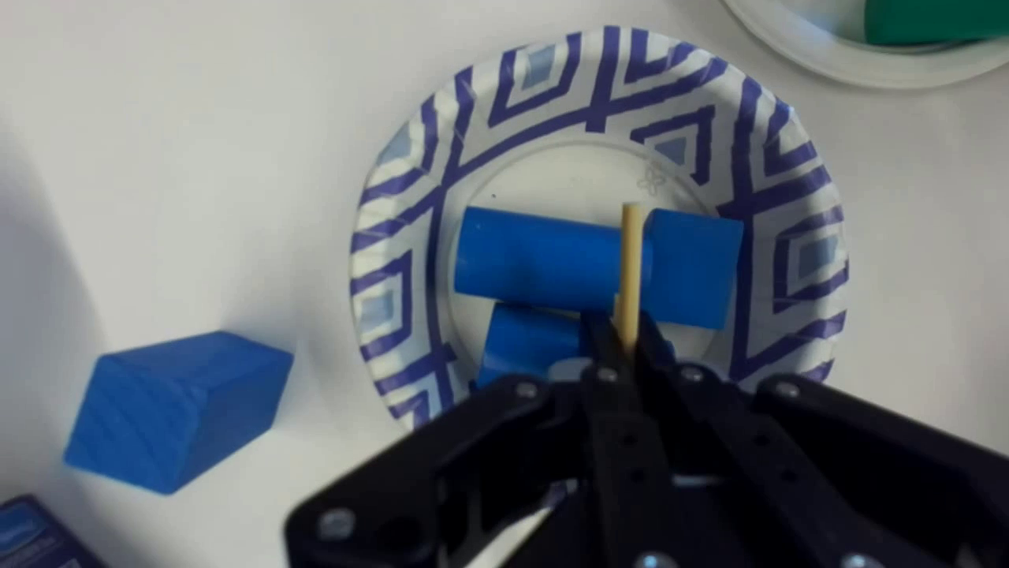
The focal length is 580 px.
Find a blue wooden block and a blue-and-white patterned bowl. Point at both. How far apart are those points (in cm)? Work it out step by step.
Blue wooden block: pixel (184, 393), depth ≈ 14.5 cm
Blue-and-white patterned bowl: pixel (608, 117), depth ≈ 19.0 cm
Gap in the image plane ≈ 14.0 cm
Depth gap = 19.0 − 14.5 = 4.5 cm
Distance = √(gap in the image plane² + depth gap²) = √(14.0² + 4.5²) = 14.7 cm
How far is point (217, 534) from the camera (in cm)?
20.3
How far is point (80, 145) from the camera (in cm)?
19.7
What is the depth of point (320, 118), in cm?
19.9
